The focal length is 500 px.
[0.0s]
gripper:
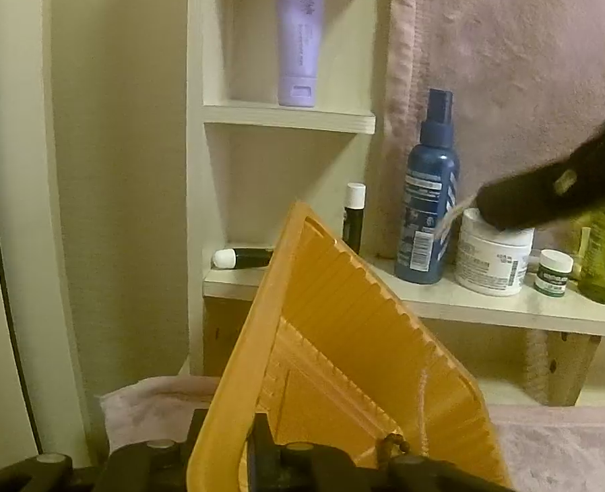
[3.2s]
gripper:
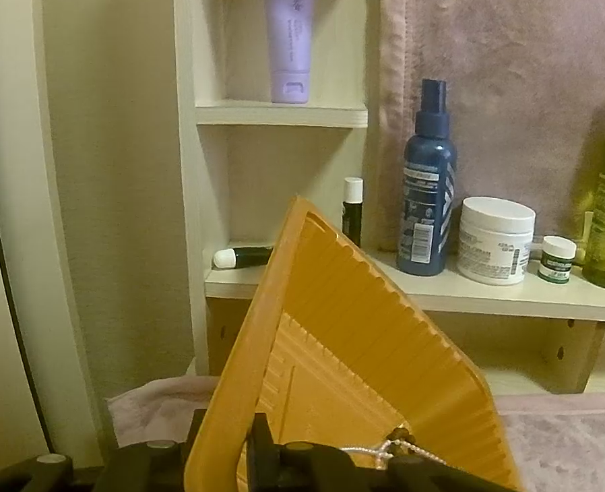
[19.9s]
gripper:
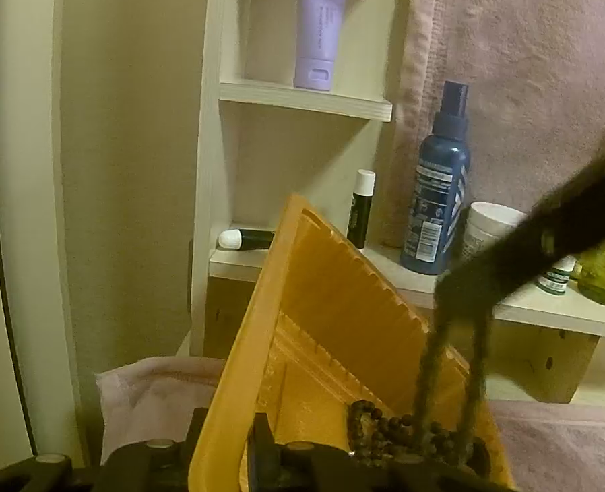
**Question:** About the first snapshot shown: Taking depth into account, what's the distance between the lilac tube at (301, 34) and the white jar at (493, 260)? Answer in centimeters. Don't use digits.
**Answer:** Twenty-two centimetres

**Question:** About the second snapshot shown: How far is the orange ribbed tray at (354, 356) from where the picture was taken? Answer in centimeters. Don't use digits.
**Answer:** Thirty-three centimetres

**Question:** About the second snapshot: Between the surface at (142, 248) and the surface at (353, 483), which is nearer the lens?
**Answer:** The surface at (353, 483)

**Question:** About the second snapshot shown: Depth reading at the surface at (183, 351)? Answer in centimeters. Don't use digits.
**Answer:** Fifty centimetres

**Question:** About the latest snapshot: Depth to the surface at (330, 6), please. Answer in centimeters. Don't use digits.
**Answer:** Thirty-two centimetres

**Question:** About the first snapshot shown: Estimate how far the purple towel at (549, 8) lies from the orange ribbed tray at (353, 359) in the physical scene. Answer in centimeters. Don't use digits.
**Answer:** Thirty-three centimetres

